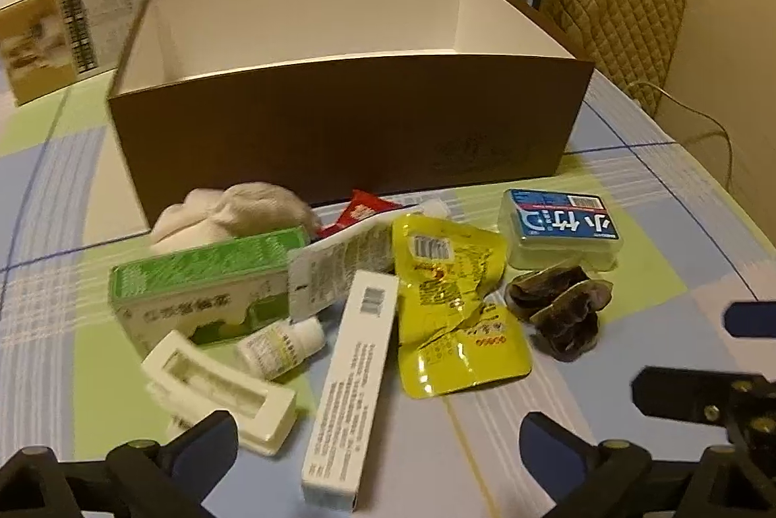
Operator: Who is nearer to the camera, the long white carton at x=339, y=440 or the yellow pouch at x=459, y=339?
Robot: The long white carton.
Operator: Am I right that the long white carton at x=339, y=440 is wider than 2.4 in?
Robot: Nope.
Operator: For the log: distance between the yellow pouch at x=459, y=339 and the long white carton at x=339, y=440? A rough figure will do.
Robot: 4 in.
